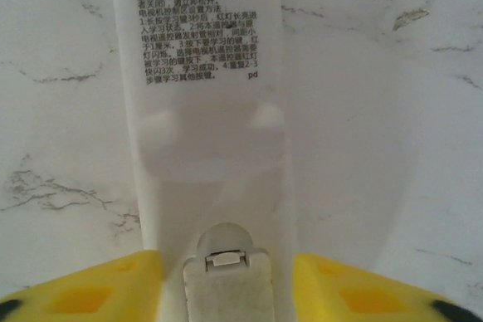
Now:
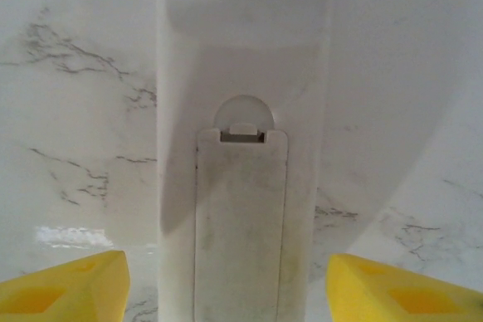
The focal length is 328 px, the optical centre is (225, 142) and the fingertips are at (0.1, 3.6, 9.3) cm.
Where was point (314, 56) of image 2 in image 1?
[278, 177]
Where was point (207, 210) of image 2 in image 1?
out of view
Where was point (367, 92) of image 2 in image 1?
[333, 184]
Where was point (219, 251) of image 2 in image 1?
out of view
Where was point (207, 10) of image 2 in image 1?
[177, 152]
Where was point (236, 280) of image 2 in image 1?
out of view
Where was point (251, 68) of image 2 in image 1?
[224, 197]
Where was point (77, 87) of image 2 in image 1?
[64, 222]
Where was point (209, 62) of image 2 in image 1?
[185, 198]
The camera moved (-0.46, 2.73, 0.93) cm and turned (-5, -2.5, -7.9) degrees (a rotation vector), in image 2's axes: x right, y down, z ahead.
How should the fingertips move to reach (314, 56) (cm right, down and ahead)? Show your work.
Same point in image 1: (278, 177)
Lens distortion: small
Without the rotation = (278, 177) rotated by (5, 2.5, 7.9) degrees = (289, 156)
Shift in y = 156 - 56 = 100 px
Pixels from centre = 156 - 142 = 14 px
Depth = (focal length * move down - pixels from centre * move ahead) / shift = (328 * 2.73 - 14 * 0.93) / 100 = (895.44 - 13.02) / 100 = 882.42 / 100 = 8.8 cm
Right of the camera = (x - centre x) * depth / focal length = (314 - 225) * 8.8 / 328 = 2.4 cm
Down from the camera = (y - centre y) * depth / focal length = (56 - 142) * 8.8 / 328 = -2.3 cm
From the fingertips = (right, down, depth) - fingertips = (2.4, -2.3, 8.8) - (0.1, 3.6, 9.3) = (2.3, -5.9, -0.5) cm
Would the fingertips close on that exact spot? no
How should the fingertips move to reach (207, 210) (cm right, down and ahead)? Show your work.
Same point in image 1: out of view, so can't triangulate
Estimated depth: about 9.1 cm
Right of the camera = (x - centre x) * depth / focal length = (207 - 225) * 9.1 / 328 = -0.5 cm
Down from the camera = (y - centre y) * depth / focal length = (210 - 142) * 9.1 / 328 = 1.9 cm
From the fingertips = (right, down, depth) - fingertips = (-0.5, 1.9, 9.1) - (0.1, 3.6, 9.3) = (-0.6, -1.7, -0.2) cm
Would the fingertips close on that exact spot? maybe
